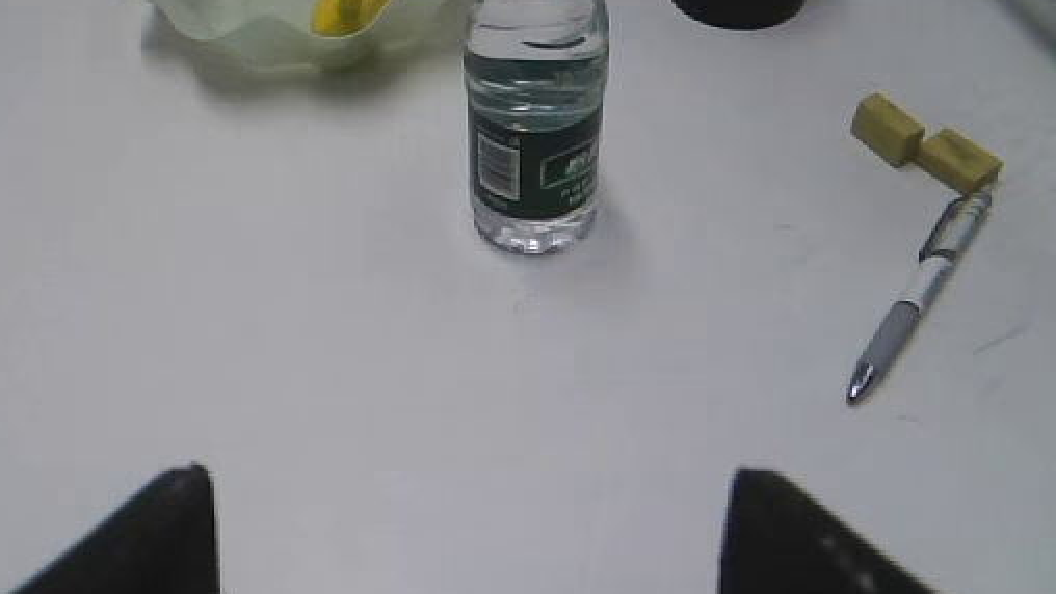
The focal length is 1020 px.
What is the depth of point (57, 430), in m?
0.415
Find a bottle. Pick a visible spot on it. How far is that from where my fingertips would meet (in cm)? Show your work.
Where the fingertips would meet: at (464, 570), depth ~ 12.0 cm
Bottle: at (539, 65), depth ~ 39.0 cm
Ahead = object depth - fingertip depth = 39.0 - 12.0 = 27.0 cm
Right of the fingertips ~ 3.5 cm
Down from the fingertips ~ -11.3 cm
Total distance = sqrt(ahead**2 + right**2 + down**2) = sqrt(27.0**2 + 3.5**2 + (-11.3)**2) = 29.5 cm
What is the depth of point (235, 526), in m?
0.383
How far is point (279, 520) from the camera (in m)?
0.384
